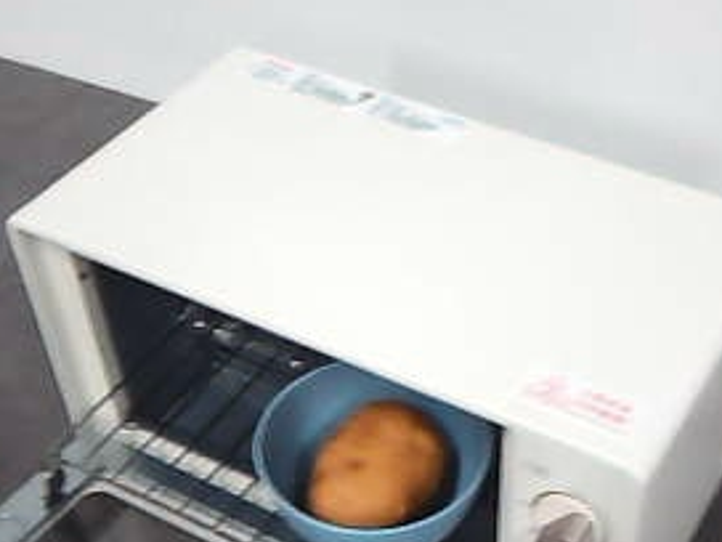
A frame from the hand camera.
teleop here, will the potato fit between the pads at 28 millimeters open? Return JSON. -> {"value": false}
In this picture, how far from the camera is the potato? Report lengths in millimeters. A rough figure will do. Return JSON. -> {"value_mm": 590}
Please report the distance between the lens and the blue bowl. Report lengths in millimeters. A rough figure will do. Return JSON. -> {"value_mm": 627}
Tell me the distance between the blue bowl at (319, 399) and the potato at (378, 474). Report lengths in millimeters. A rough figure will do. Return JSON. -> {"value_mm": 62}
